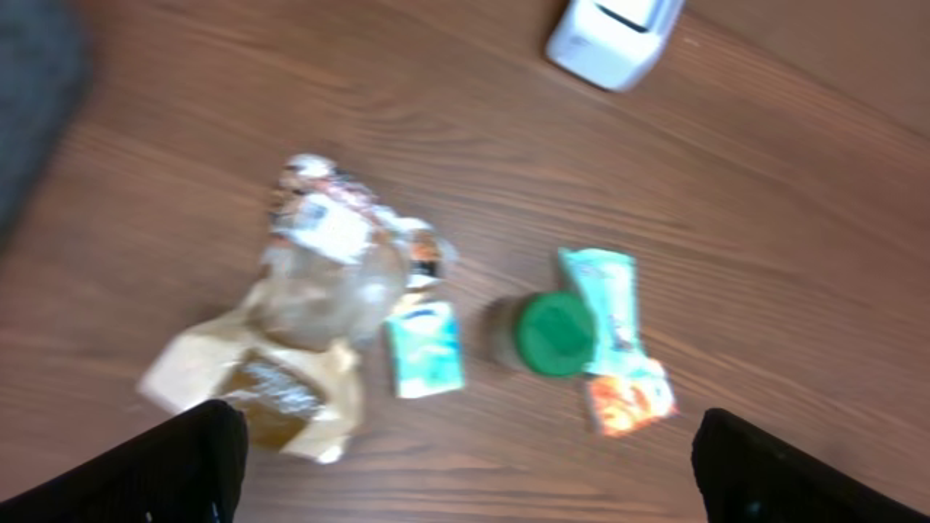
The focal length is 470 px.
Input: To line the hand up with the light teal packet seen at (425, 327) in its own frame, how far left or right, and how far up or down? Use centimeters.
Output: left 3.4 cm / down 14.7 cm
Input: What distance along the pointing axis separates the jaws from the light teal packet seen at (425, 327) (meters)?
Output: approximately 0.255 m
